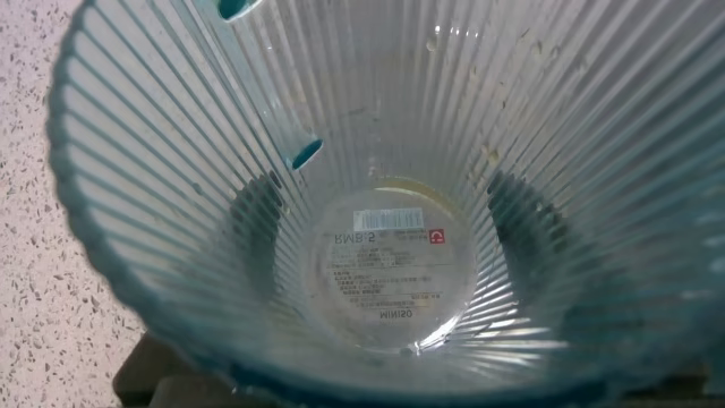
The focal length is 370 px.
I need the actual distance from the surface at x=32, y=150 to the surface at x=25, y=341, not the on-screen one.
Best guess: 10.6 cm.
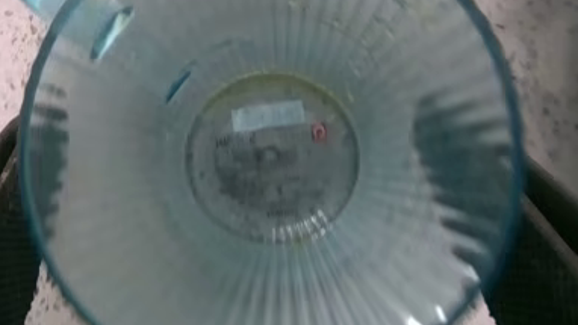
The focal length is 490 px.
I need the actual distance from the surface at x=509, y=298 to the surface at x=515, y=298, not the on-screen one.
Best guess: 0.2 cm.
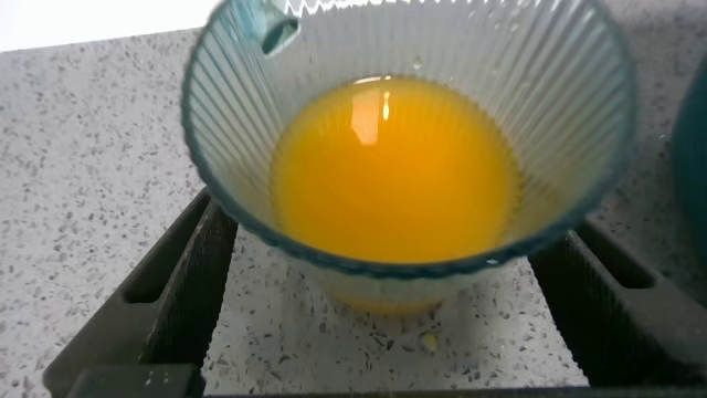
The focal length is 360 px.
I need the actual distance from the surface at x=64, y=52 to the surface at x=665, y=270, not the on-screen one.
Best guess: 36.0 cm.
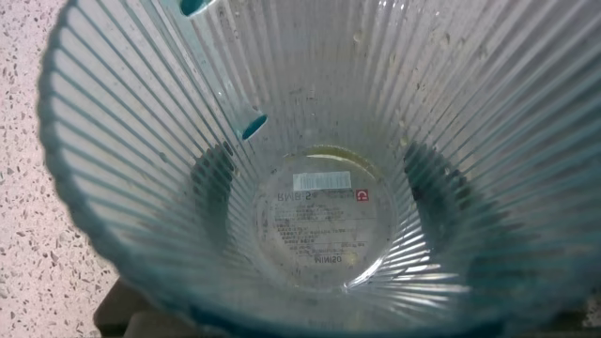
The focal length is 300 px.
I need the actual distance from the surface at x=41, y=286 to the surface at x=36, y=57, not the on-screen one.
Best guess: 13.7 cm.
